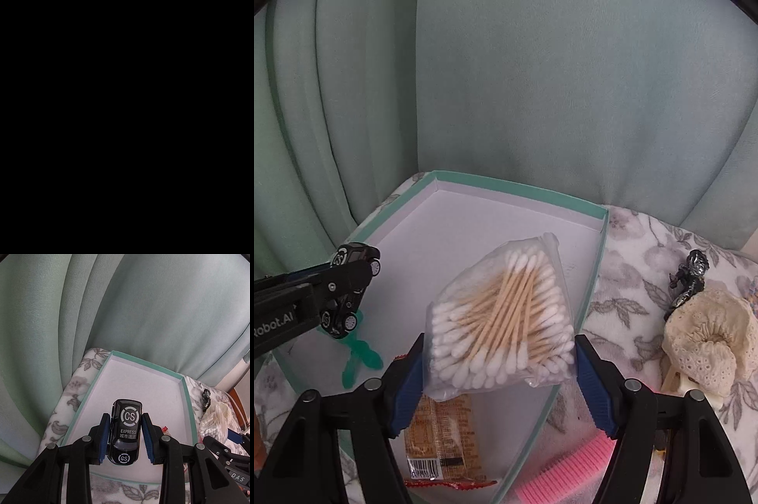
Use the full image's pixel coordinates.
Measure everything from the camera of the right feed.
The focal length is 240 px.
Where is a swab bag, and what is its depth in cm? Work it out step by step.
Position in the image: (502, 320)
Endpoints: (425, 327), (569, 306)
Span in the image = sqrt((569 - 425)^2 + (327 - 306)^2) = 146 px
True span ≈ 6.7 cm
Depth = focal length * true span / span in the image = 240 * 6.7 / 146 = 11.0 cm
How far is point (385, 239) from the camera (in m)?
0.253
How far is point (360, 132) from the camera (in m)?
0.211
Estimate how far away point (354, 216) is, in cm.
27.0
